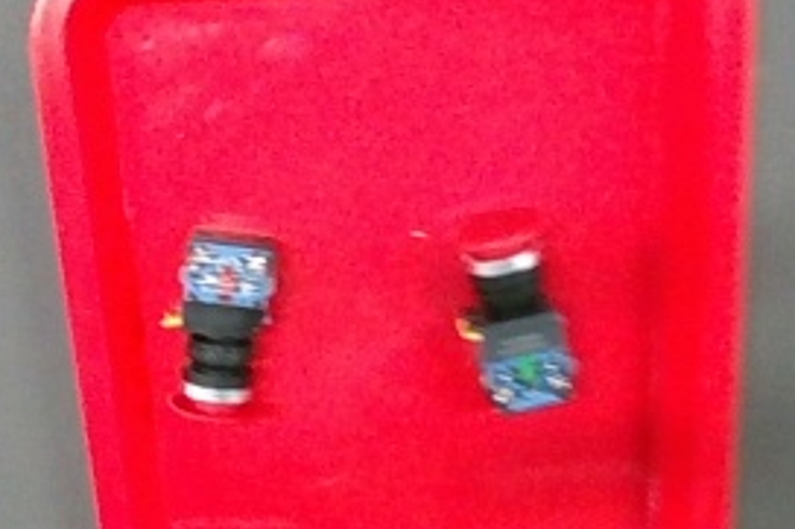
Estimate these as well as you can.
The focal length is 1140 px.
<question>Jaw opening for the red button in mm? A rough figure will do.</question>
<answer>About 34 mm.</answer>
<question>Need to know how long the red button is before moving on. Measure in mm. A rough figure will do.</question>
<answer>About 70 mm.</answer>
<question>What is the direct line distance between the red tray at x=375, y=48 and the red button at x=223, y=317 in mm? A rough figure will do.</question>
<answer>About 120 mm.</answer>
